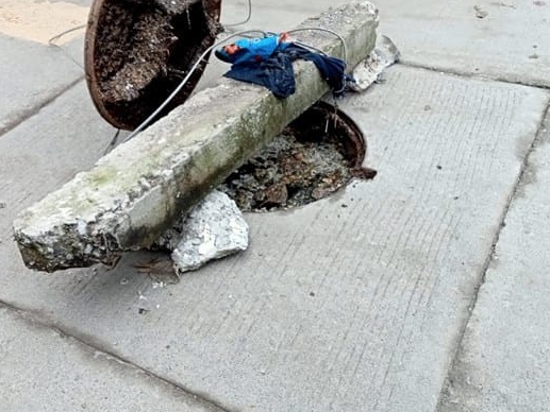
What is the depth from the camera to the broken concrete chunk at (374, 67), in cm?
378.9
